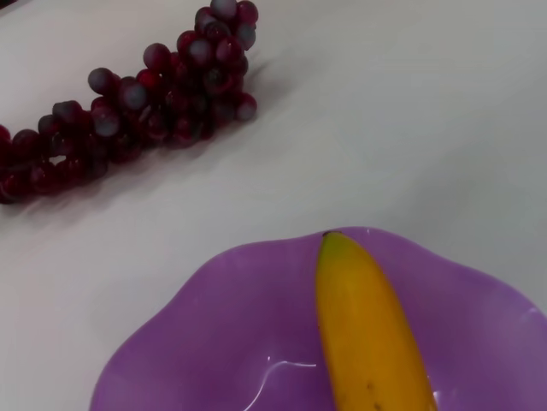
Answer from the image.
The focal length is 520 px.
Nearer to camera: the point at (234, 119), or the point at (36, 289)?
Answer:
point at (36, 289)
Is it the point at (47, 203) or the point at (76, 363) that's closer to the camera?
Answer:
point at (76, 363)
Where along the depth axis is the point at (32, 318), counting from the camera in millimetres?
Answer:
305
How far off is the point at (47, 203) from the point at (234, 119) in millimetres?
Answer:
141
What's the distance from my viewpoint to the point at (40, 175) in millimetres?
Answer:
326
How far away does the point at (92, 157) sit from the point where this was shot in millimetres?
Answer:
341
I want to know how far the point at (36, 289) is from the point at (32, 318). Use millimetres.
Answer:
19
